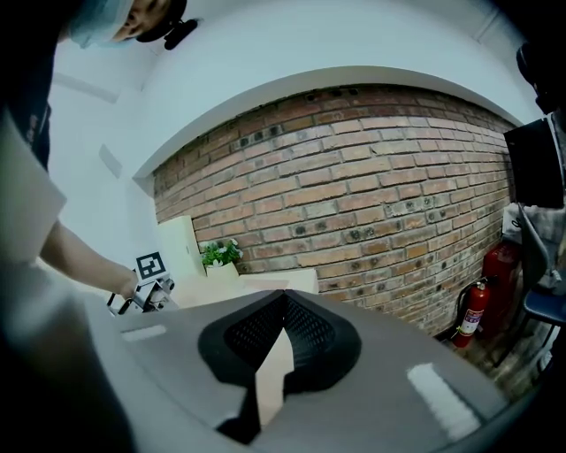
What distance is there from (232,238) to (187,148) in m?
0.57

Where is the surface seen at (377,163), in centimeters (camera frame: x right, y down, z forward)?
(33.9, -22.4, 41.4)

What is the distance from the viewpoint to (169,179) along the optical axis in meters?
0.62

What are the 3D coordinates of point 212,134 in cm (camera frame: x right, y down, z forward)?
(-35.8, -44.1, 53.8)

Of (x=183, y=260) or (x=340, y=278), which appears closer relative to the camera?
(x=340, y=278)

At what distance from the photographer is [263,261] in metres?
0.54

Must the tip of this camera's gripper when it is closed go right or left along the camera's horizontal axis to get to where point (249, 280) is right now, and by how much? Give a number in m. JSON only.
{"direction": "left", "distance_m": 0.101}

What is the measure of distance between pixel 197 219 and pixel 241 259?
30.4 centimetres

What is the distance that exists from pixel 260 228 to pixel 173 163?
0.67 metres

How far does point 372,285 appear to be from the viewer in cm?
45.1

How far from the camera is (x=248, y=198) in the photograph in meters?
0.53

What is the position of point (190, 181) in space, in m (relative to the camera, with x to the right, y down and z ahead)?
(-0.488, -0.215, 0.588)

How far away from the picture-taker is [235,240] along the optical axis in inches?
21.44

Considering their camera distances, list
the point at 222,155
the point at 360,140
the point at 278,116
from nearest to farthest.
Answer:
the point at 360,140 < the point at 278,116 < the point at 222,155

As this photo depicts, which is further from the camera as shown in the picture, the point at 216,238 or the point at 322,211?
the point at 216,238

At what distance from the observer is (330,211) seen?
0.47 metres

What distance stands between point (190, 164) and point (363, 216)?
838 mm

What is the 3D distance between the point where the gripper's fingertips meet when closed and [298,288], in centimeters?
18.1

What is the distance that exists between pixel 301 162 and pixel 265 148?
159mm

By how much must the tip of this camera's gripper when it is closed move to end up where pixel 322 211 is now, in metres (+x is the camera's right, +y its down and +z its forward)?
(0.140, -0.099, 0.365)

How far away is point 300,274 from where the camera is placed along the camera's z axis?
1.092ft

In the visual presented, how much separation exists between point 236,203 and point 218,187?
0.407ft

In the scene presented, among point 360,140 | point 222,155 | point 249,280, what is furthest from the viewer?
point 222,155

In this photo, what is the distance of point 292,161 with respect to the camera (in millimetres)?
480

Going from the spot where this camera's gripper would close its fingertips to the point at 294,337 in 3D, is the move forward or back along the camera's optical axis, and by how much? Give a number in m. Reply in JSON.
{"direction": "back", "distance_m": 0.022}

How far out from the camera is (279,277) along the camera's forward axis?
1.119 feet

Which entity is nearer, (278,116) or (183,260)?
(278,116)
